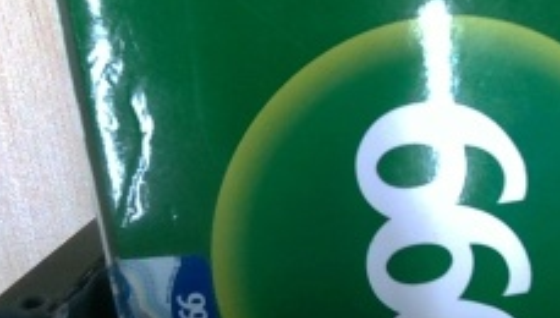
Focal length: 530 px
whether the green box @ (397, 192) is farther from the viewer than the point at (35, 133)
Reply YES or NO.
NO.

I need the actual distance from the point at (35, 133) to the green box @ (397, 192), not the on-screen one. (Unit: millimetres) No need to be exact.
109

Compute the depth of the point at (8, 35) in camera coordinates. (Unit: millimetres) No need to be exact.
133

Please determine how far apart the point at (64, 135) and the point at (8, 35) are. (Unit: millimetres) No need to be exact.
25

